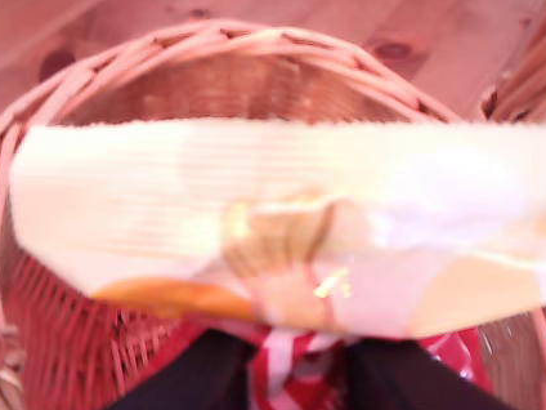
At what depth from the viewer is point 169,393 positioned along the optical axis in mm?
87

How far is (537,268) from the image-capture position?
0.09 metres

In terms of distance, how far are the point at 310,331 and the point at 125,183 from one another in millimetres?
43

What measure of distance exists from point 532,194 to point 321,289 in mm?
36

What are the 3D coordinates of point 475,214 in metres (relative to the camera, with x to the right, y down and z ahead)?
(0.031, 0.001, 0.089)

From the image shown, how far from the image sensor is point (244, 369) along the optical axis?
0.11m

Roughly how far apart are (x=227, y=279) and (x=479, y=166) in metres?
0.04

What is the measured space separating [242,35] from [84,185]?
0.14 m

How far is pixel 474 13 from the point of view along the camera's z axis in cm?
43.7

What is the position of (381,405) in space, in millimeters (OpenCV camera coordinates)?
(17, 32, 94)

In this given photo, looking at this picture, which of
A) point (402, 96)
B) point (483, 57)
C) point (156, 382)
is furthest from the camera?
point (483, 57)

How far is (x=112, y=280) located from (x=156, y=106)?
14.7 centimetres

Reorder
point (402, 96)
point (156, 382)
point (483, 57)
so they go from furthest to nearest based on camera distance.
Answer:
point (483, 57), point (402, 96), point (156, 382)

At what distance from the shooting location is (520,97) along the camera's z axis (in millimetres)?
156

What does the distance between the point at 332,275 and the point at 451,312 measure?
0.02 m

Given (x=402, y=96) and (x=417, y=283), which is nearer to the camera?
(x=417, y=283)

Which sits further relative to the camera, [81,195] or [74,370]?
[74,370]

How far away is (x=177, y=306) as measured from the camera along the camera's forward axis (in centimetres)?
10.2

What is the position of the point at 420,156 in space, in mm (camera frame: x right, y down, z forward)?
(23, -8, 91)

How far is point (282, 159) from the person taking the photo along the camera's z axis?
0.304ft

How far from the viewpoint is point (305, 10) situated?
432mm

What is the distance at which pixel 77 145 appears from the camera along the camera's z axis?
9.9 centimetres

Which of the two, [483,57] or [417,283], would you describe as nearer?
[417,283]
